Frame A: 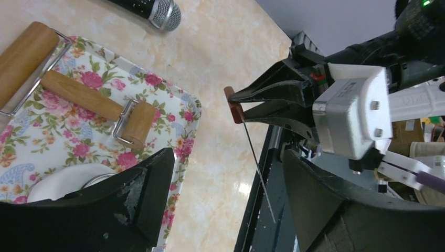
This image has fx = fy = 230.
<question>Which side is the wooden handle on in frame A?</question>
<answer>Left.</answer>
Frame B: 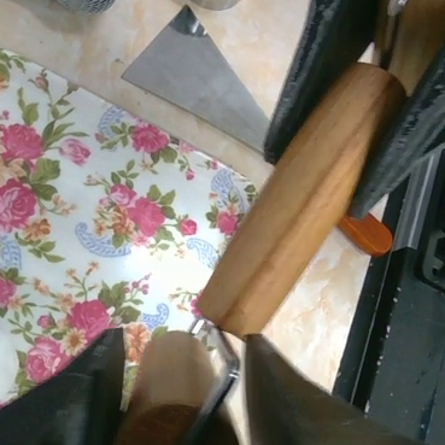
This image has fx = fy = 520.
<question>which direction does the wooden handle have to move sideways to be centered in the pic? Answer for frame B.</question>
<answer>Left.</answer>
